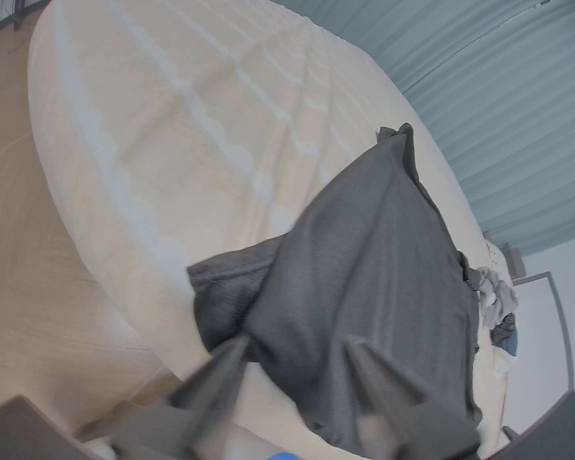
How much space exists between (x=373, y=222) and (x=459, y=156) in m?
1.569

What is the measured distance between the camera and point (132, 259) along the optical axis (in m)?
0.088

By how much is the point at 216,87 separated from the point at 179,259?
14.6 centimetres

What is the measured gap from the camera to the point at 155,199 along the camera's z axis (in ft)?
0.323

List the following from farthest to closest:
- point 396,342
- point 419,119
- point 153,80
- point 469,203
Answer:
point 469,203 > point 419,119 > point 396,342 > point 153,80

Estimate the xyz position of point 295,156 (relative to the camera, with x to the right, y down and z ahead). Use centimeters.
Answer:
(0.6, -6.1, 16.1)

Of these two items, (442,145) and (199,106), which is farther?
(442,145)

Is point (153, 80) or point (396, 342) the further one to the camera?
point (396, 342)

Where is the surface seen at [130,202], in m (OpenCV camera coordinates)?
(-0.085, -0.016, 0.092)

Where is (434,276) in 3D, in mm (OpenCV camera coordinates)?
(220, 68, 249)

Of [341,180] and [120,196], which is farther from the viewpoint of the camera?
[341,180]

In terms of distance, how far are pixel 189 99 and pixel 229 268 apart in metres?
0.130

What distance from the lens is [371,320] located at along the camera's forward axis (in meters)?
0.141

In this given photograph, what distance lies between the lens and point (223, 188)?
12.1 centimetres

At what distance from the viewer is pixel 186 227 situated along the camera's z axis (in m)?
0.103

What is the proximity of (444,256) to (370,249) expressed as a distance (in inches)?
9.67

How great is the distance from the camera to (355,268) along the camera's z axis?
0.498ft

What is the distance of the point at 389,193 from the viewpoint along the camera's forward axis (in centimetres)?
23.8

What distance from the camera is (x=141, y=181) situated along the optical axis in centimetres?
9.7

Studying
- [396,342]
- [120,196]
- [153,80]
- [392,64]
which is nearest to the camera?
[120,196]

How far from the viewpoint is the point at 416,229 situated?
25.8 centimetres

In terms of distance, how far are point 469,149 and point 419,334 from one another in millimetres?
1578

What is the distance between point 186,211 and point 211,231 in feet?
0.059
